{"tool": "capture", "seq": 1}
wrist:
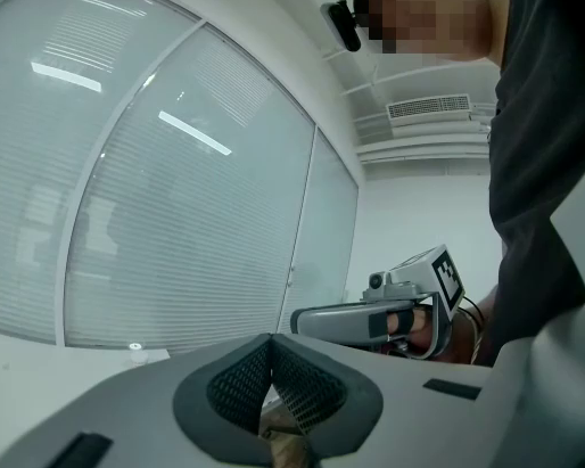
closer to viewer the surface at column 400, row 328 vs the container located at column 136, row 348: the surface at column 400, row 328
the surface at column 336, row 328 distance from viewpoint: 0.122 metres
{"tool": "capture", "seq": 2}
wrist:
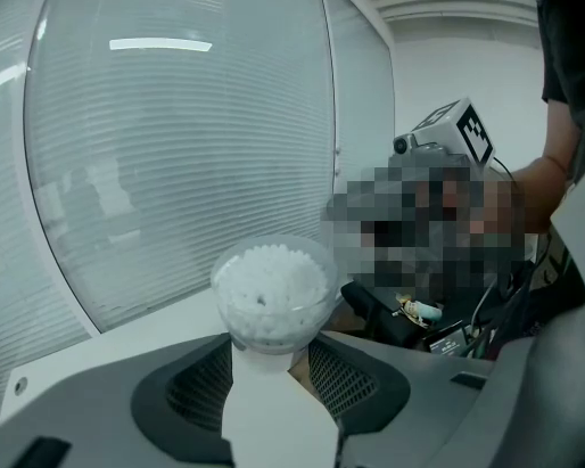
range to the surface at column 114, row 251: 0.284 metres
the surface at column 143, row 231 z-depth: 0.335 metres
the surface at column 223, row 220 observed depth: 0.496 metres
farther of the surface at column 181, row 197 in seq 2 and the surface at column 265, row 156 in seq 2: the surface at column 265, row 156 in seq 2
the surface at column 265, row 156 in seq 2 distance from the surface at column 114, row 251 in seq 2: 0.523 metres
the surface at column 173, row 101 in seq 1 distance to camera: 0.501 metres
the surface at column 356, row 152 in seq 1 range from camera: 1.974 metres
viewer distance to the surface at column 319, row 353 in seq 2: 0.077 metres
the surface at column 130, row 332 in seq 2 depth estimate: 0.293 metres
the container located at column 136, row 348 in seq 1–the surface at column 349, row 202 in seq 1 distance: 1.969 metres
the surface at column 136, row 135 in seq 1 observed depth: 0.412 metres
